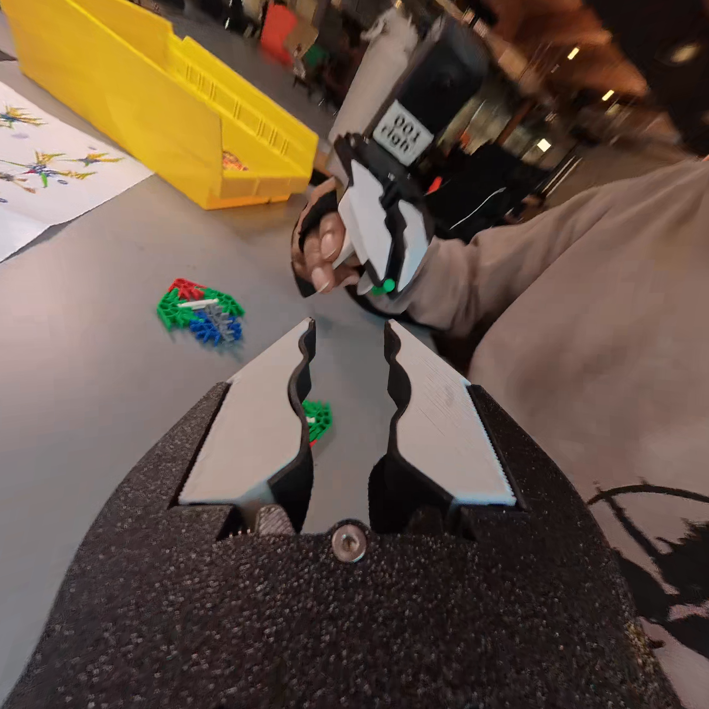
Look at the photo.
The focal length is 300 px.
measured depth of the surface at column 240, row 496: 63 millimetres
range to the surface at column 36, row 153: 272 millimetres
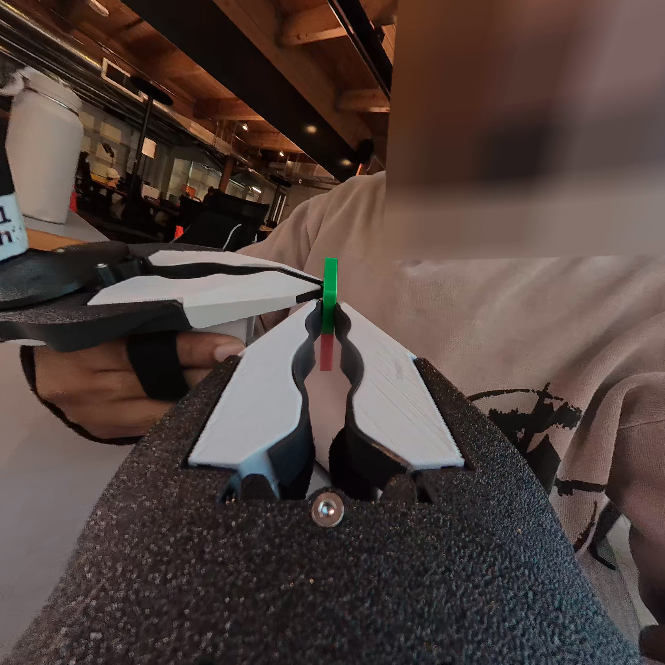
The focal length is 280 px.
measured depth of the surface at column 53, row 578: 134 millimetres
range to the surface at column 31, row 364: 141 millimetres
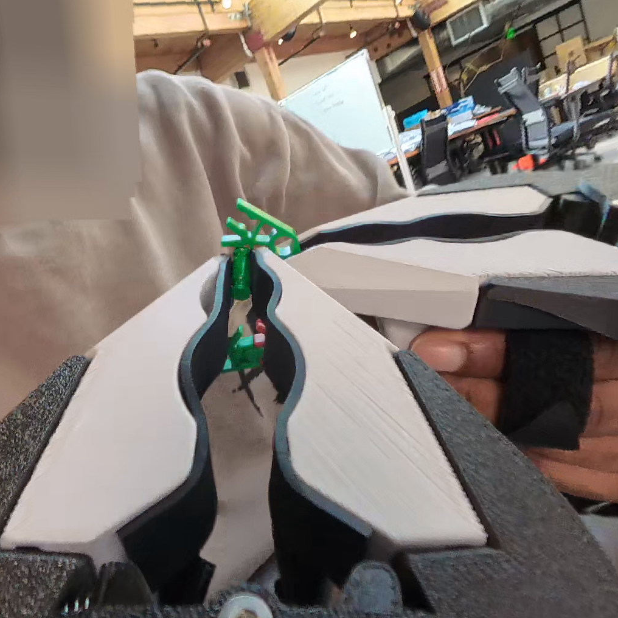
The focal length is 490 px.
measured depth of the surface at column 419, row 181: 3897 millimetres
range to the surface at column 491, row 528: 69 millimetres
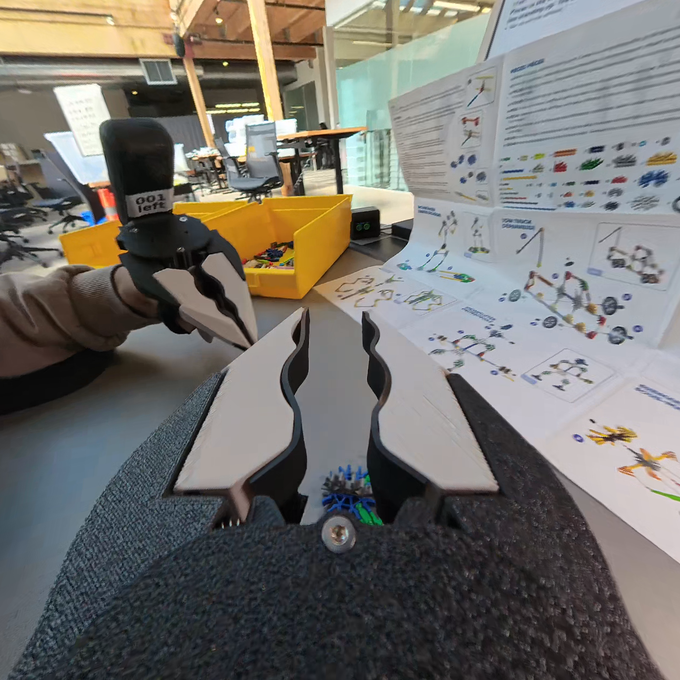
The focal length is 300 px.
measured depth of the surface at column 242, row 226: 600 millimetres
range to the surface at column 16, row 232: 3457 millimetres
